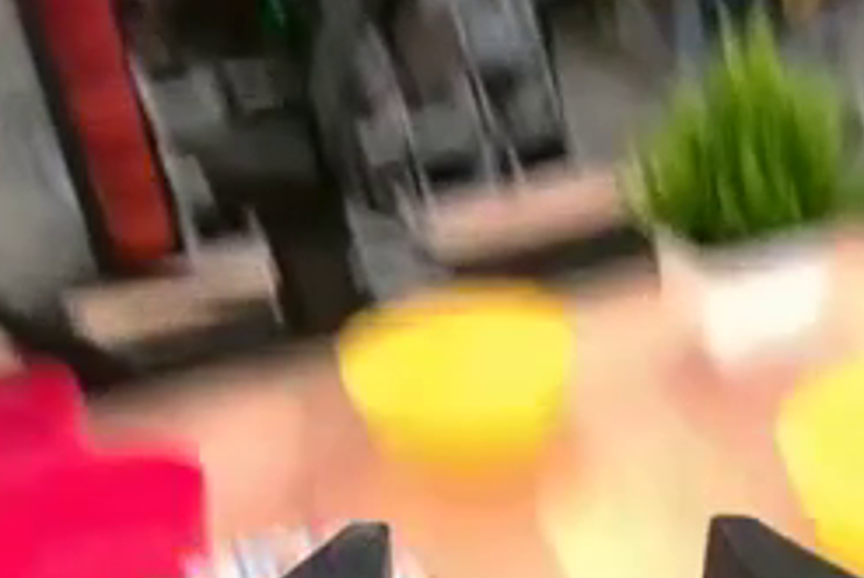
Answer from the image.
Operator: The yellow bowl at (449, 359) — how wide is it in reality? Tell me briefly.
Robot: I'd say 11 cm.
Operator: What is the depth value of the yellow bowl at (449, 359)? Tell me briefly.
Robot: Its depth is about 59 cm.
